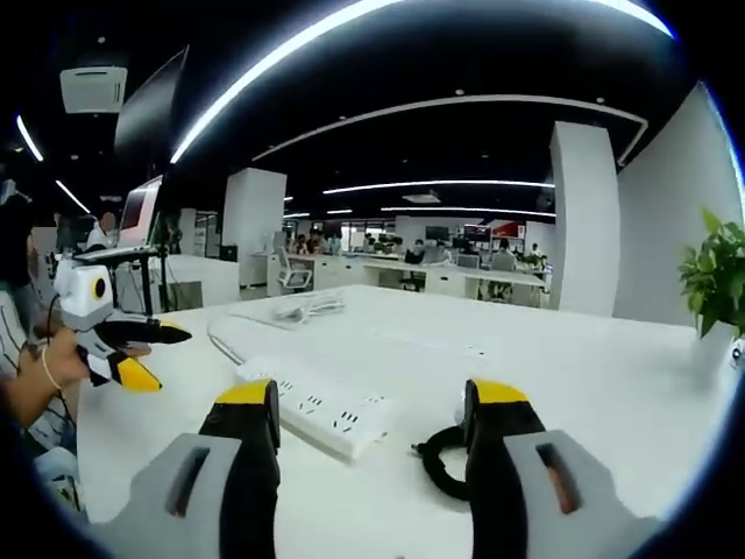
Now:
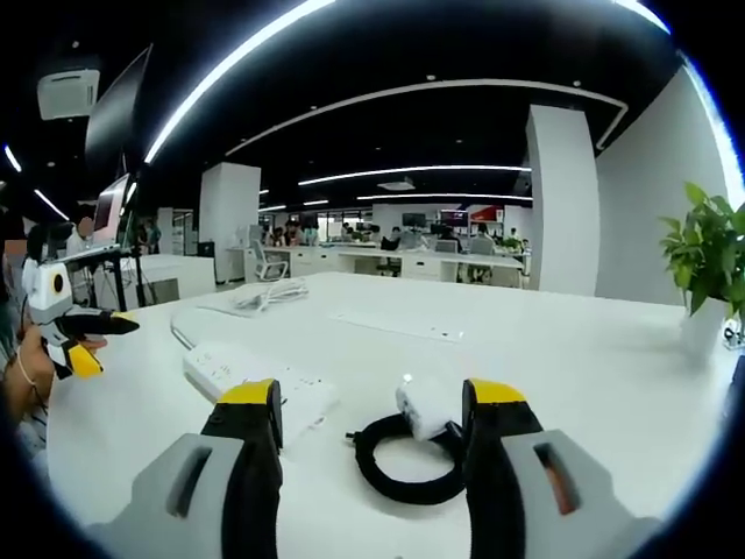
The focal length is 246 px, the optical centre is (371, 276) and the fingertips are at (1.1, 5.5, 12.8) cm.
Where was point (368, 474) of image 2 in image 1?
[439, 479]
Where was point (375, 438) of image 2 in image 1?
[437, 448]
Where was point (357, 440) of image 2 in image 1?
[423, 451]
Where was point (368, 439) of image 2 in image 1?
[432, 449]
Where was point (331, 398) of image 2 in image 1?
[394, 414]
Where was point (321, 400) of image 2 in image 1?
[385, 415]
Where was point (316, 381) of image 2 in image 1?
[379, 398]
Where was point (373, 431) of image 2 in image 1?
[435, 442]
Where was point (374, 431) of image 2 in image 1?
[436, 442]
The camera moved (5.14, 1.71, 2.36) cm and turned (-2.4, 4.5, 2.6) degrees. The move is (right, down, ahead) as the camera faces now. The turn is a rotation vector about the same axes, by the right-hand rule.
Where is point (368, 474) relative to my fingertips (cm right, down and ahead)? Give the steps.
Match in image 1: (439, 479)
Lens distortion: too large to triangulate
Estimated depth ~ 13.0 cm
Right of the camera ~ -0.2 cm
Down from the camera ~ 13.8 cm
From the fingertips = (right, down, depth) - fingertips = (-0.2, 13.8, 13.0) - (1.1, 5.5, 12.8) = (-1.3, 8.3, 0.2) cm
Would closing now pinch that exact spot? no
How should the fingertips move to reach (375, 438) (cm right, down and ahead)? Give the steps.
Match in image 1: (437, 448)
Lens distortion: too large to triangulate
Estimated depth ~ 16.8 cm
Right of the camera ~ 0.3 cm
Down from the camera ~ 13.1 cm
From the fingertips = (right, down, depth) - fingertips = (0.3, 13.1, 16.8) - (1.1, 5.5, 12.8) = (-0.8, 7.6, 4.0) cm
Would closing now pinch that exact spot? no
